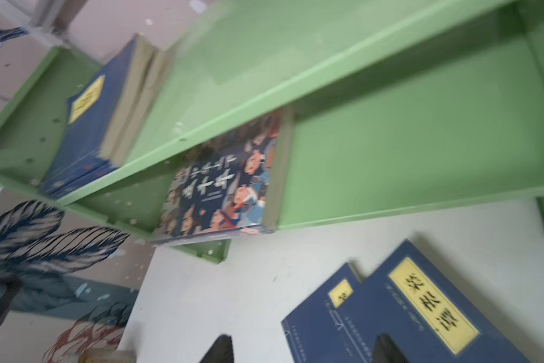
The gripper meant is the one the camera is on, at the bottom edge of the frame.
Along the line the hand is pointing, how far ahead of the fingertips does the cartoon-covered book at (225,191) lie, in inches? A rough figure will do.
10 in.
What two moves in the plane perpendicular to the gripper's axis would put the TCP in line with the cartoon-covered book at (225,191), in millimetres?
Left 97 mm and down 71 mm.
